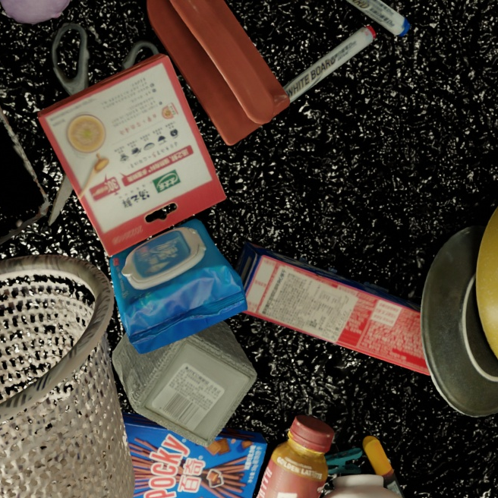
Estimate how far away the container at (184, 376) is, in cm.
60.0
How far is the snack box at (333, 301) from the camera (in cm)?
64.3
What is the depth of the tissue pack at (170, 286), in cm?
55.9
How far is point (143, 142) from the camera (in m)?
0.553
